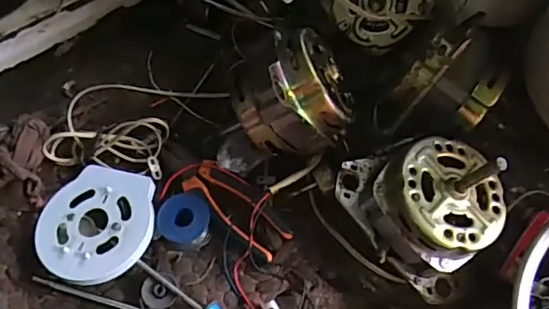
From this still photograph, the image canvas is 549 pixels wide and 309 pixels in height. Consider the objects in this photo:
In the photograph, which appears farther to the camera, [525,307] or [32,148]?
[32,148]

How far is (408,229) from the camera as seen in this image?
46.8 cm

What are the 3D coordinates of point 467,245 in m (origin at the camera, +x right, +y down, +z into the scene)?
(0.173, 0.081, 0.460)

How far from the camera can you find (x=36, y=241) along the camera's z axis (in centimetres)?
52.6

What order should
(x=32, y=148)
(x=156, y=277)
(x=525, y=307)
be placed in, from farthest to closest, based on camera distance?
(x=32, y=148), (x=156, y=277), (x=525, y=307)

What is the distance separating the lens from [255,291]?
528 mm

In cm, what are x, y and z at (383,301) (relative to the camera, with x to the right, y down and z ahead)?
(11.0, 14.9, 52.0)

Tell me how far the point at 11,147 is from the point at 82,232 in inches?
5.07

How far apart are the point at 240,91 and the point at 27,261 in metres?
0.283

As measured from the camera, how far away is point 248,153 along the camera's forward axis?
0.574 metres

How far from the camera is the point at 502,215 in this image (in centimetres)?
48.2

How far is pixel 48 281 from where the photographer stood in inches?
20.47

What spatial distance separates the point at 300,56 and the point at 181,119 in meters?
0.181

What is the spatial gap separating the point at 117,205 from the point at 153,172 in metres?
0.058

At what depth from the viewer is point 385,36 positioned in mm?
628

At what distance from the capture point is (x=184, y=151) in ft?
1.919

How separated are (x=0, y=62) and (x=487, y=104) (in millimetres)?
563

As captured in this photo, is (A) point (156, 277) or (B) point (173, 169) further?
(B) point (173, 169)

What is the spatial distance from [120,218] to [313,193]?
208 mm

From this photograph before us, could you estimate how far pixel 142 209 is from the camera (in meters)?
0.535

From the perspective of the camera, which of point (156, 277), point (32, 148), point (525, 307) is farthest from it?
point (32, 148)

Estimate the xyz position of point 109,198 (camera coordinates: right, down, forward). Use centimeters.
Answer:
(-17.6, 4.7, 54.6)

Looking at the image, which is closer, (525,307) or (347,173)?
(525,307)
